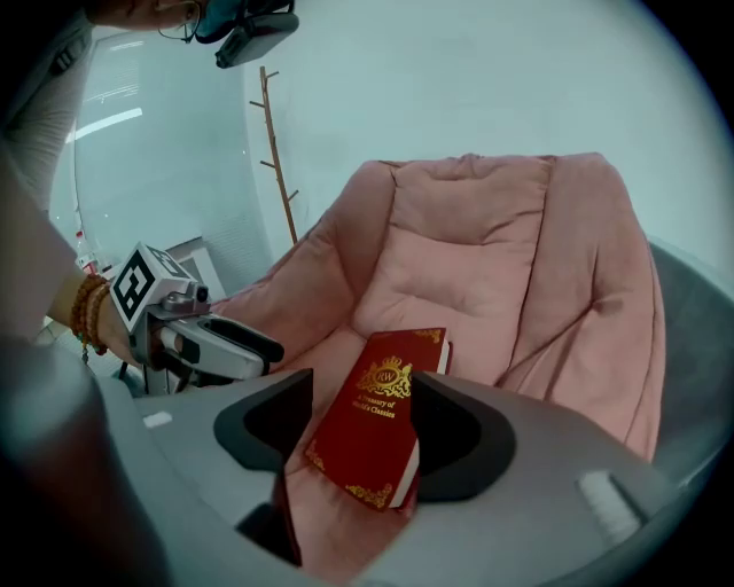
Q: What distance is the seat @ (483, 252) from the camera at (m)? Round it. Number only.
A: 0.30
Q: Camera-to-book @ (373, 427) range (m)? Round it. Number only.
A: 0.20
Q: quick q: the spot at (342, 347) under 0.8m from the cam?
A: yes
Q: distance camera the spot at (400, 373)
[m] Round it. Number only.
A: 0.25
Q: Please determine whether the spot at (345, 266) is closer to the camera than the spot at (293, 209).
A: yes
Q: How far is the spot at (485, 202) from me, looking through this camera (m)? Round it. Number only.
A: 0.28
